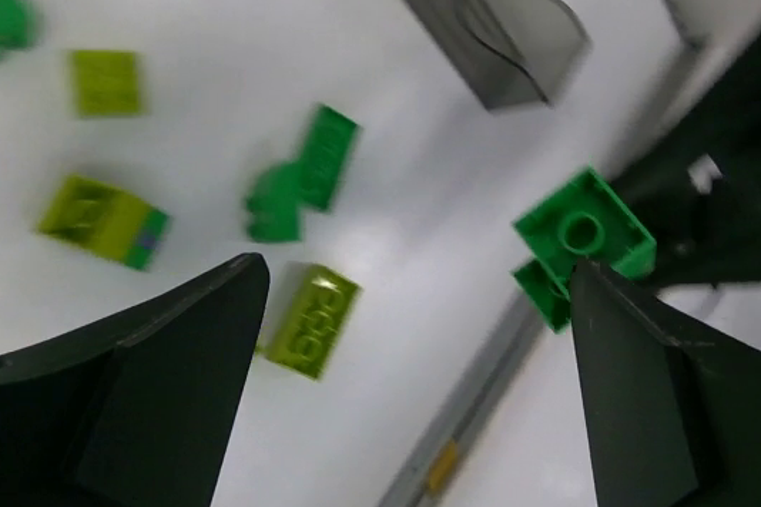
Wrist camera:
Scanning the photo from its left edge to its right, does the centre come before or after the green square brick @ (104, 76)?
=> after
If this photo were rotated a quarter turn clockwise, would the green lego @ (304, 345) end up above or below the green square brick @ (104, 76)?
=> below
